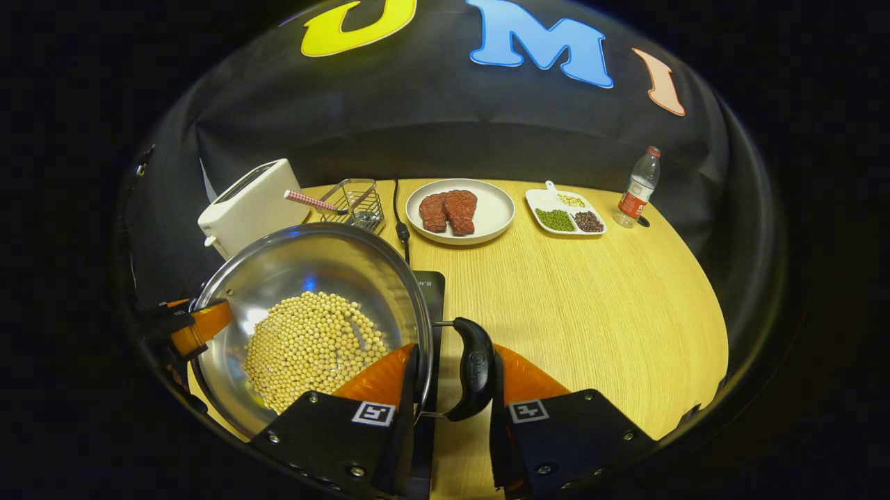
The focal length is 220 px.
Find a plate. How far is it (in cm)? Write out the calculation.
Location: (496, 207)
Endpoints: (405, 211), (514, 211)
Apparent span = 514 - 405 = 109 px
Actual span ~ 20.9 cm
Distance from the camera = focal length * actual span / apparent span = 220 * 20.9 / 109 = 42.2 cm
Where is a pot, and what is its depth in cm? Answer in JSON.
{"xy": [325, 257], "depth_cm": 22.1}
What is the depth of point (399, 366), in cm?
10.6
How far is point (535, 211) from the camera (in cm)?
41.8
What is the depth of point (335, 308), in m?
0.21
